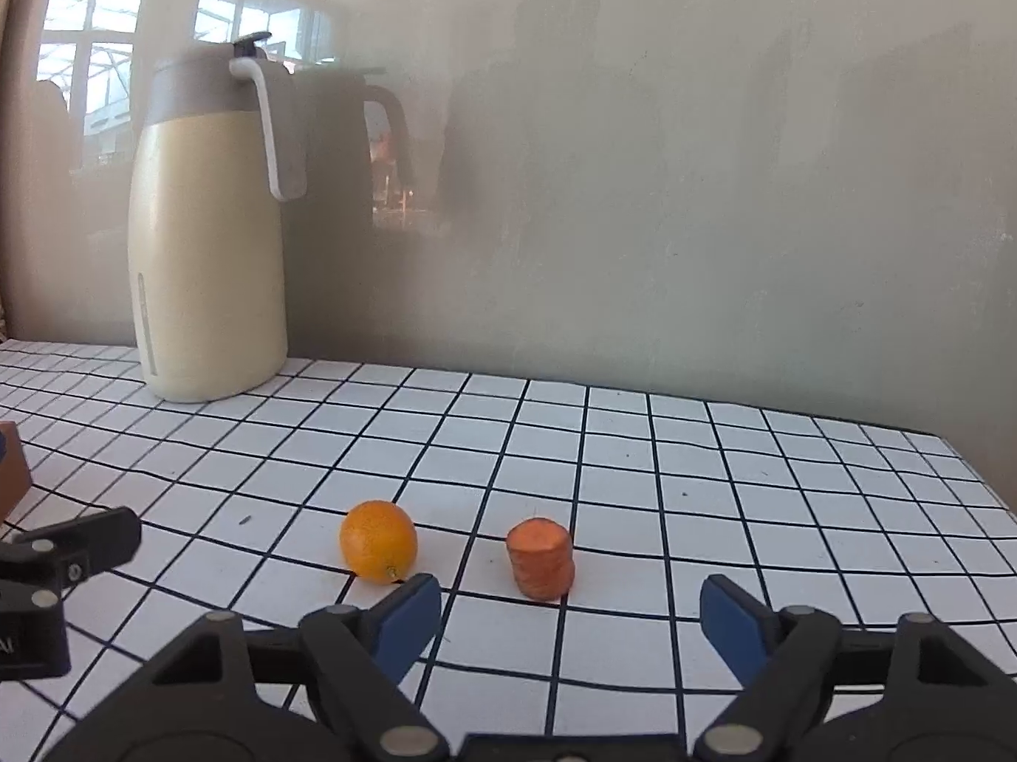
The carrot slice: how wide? About 2.5 cm
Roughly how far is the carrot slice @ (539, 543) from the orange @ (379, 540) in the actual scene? About 6.6 cm
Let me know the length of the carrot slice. About 3.5 cm
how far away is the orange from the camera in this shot About 21.2 cm
